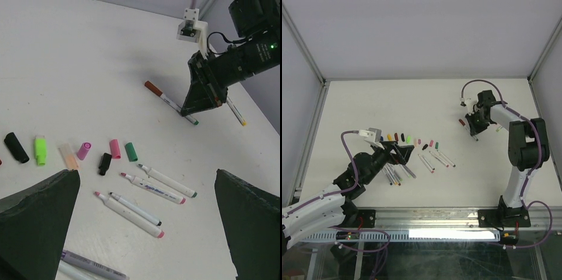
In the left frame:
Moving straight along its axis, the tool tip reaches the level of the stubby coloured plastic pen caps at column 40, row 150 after 11 centimeters.
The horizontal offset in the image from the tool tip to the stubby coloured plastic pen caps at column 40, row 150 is 14 centimeters to the left.
